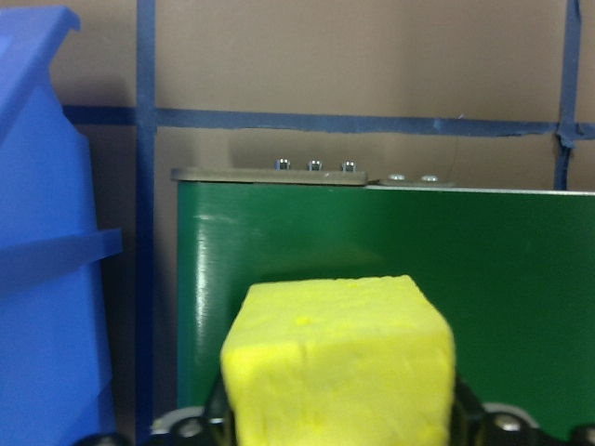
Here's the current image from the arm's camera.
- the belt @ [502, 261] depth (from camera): 186 mm.
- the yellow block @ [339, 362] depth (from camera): 122 mm.
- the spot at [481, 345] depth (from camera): 188 mm.
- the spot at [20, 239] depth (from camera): 161 mm.
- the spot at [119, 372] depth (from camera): 248 mm.
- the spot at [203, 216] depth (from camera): 177 mm.
